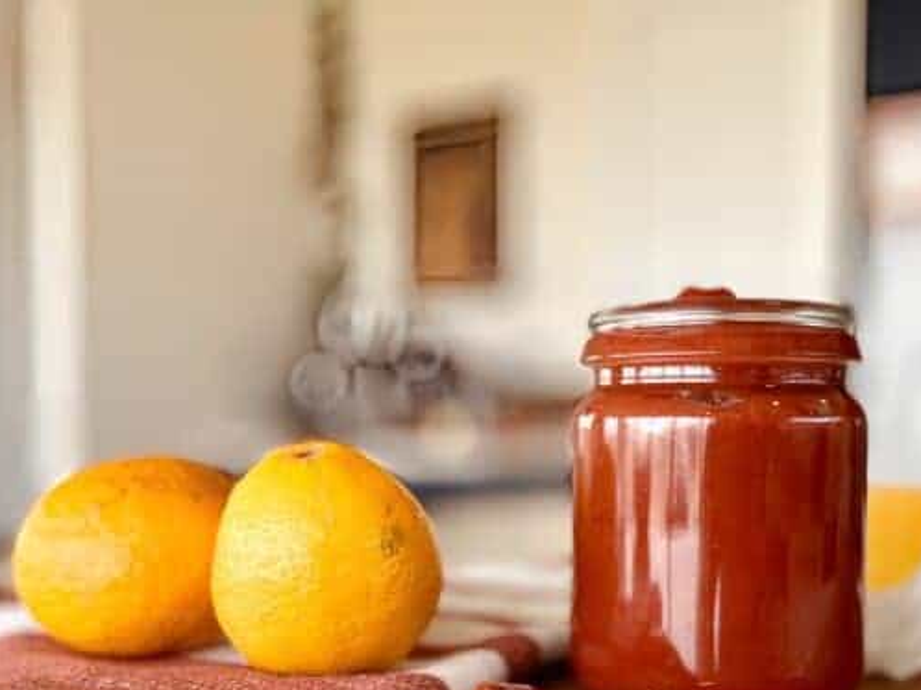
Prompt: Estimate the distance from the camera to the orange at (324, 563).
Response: 59.8 cm

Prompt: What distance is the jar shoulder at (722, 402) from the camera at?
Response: 57.3 cm

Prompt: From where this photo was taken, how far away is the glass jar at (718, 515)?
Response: 57.3 cm

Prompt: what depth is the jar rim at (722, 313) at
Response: 57.3 cm

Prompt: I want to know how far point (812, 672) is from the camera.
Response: 58.0 cm

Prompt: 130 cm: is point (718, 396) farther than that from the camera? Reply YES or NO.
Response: NO

